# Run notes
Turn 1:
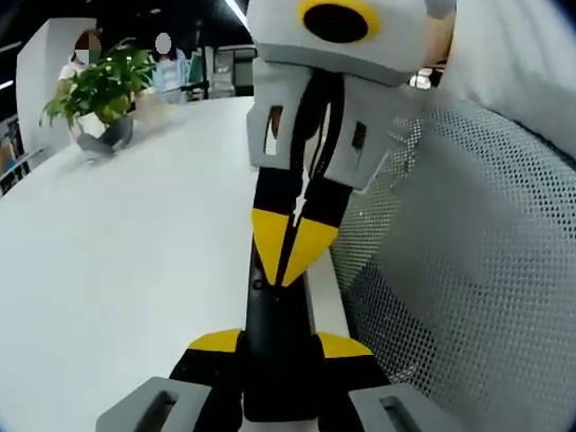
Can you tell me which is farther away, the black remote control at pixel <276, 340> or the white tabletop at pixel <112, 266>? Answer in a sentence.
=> From the camera's viewpoint, the farther of the black remote control at pixel <276, 340> and the white tabletop at pixel <112, 266> is the white tabletop.
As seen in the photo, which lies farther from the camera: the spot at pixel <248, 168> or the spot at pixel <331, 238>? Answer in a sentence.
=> Between the spot at pixel <248, 168> and the spot at pixel <331, 238>, the object deeper in the scene is the spot at pixel <248, 168>.
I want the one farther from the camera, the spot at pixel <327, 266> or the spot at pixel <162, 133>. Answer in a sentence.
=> Ranking the spot at pixel <327, 266> and the spot at pixel <162, 133> by depth, the farther comes out as the spot at pixel <162, 133>.
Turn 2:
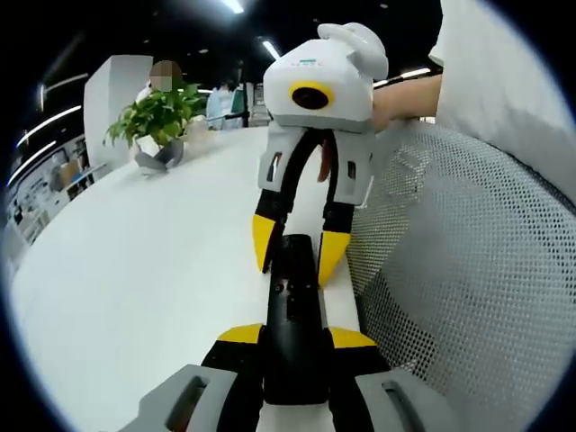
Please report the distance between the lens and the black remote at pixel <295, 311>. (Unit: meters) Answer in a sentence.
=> The depth of the black remote at pixel <295, 311> is 0.118 m.
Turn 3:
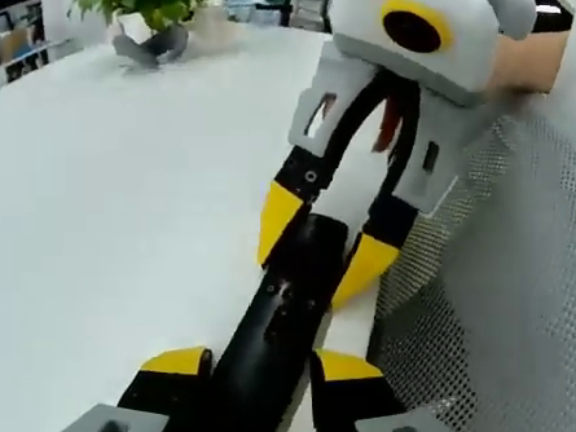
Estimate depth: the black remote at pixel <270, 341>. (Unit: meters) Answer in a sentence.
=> The camera sees the black remote at pixel <270, 341> at a depth of 0.121 m.
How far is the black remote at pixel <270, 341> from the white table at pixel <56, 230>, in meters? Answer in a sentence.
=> The actual distance between the black remote at pixel <270, 341> and the white table at pixel <56, 230> is close to 0.183 m.
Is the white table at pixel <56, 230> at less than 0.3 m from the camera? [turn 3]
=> yep
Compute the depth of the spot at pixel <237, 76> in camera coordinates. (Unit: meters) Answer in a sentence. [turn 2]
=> Along the camera's viewing axis, the spot at pixel <237, 76> is 1.262 m out.
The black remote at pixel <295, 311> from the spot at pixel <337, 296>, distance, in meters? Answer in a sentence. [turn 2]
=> As the crow flies, the black remote at pixel <295, 311> to the spot at pixel <337, 296> is 0.050 m.
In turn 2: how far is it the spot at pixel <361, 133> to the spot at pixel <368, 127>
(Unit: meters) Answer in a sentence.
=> The Euclidean distance from the spot at pixel <361, 133> to the spot at pixel <368, 127> measures 0.010 m.
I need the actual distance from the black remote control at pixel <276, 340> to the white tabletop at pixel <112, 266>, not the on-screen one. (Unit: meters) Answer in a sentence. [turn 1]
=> From the black remote control at pixel <276, 340> to the white tabletop at pixel <112, 266> it is 0.170 m.
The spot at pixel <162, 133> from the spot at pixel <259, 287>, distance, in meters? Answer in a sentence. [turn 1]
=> As the crow flies, the spot at pixel <162, 133> to the spot at pixel <259, 287> is 0.607 m.
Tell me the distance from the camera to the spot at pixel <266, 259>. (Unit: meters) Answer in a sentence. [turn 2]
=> The range from the camera to the spot at pixel <266, 259> is 0.168 m.
